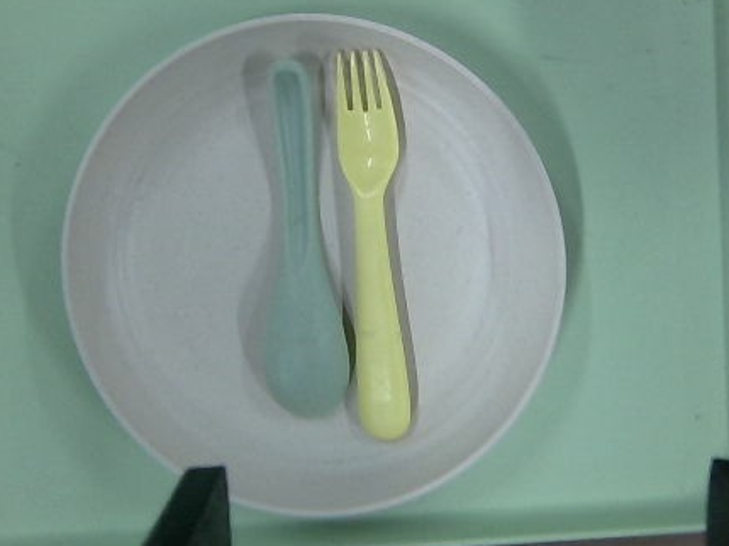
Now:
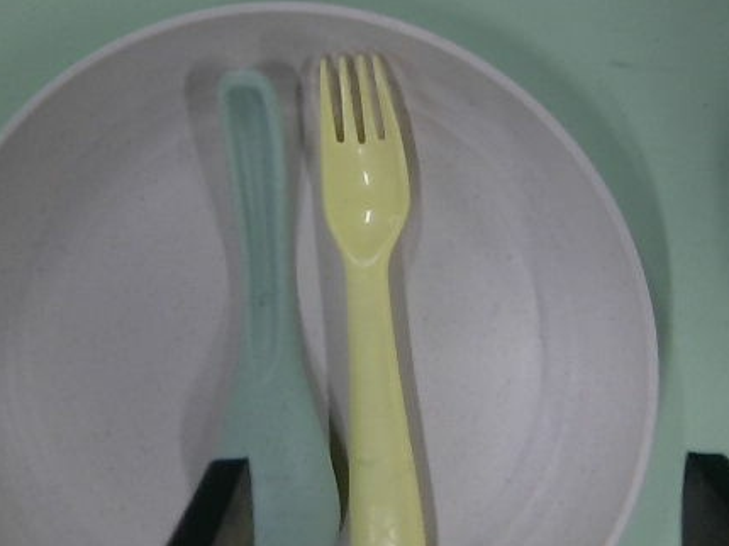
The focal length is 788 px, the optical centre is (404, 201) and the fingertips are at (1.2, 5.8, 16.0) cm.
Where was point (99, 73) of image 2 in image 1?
[186, 62]
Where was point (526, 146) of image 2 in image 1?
[479, 115]
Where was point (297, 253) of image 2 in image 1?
[320, 188]
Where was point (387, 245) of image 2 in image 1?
[383, 182]
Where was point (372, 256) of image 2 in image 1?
[372, 190]
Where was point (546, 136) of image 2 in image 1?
[492, 108]
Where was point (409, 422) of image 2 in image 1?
[397, 306]
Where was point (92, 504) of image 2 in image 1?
[175, 364]
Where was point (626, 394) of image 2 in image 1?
[546, 287]
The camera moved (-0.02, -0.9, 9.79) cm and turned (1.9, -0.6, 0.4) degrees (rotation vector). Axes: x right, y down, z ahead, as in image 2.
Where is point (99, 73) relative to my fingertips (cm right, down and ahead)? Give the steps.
In image 1: (186, 62)
Lens distortion: small
With the camera's turn undone = (186, 62) rotated by (-1.9, 0.6, -0.4) degrees = (195, 91)
Shift in x = 195 − 99 = 96 px
Pixels from centre = 195 − 404 = -209 px
Depth = (focal length × move right − pixels from centre × move ahead) ÷ shift = (788 × (-0.02) − (-209) × 9.79) ÷ 96 = (-15.76 − (-2046.11)) ÷ 96 = 2030.35 ÷ 96 = 21.1 cm
Right of the camera = (x − centre x) × depth ÷ focal length = (99 − 404) × 21.1 ÷ 788 = -8.2 cm
Down from the camera = (y − centre y) × depth ÷ focal length = (73 − 201) × 21.1 ÷ 788 = -3.4 cm
From the fingertips = (right, down, depth) − fingertips = (-8.2, -3.4, 21.1) − (1.2, 5.8, 16.0) = (-9.4, -9.2, 5.1) cm
Is that point where the fingertips would close? no
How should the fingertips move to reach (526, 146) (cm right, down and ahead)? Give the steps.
In image 1: (479, 115)
Lens distortion: small
With the camera's turn undone = (479, 115) rotated by (-1.9, 0.6, -0.4) degrees = (487, 141)
Shift in x = 487 − 526 = -39 px
Pixels from centre = 487 − 404 = 83 px
Depth = (focal length × move right − pixels from centre × move ahead) ÷ shift = (788 × (-0.02) − 83 × 9.79) ÷ (-39) = (-15.76 − 812.57) ÷ (-39) = -828.33 ÷ (-39) = 21.2 cm
Right of the camera = (x − centre x) × depth ÷ focal length = (526 − 404) × 21.2 ÷ 788 = 3.3 cm
Down from the camera = (y − centre y) × depth ÷ focal length = (146 − 201) × 21.2 ÷ 788 = -1.5 cm
From the fingertips = (right, down, depth) − fingertips = (3.3, -1.5, 21.2) − (1.2, 5.8, 16.0) = (2.1, -7.3, 5.2) cm
Is that point where the fingertips would close? no
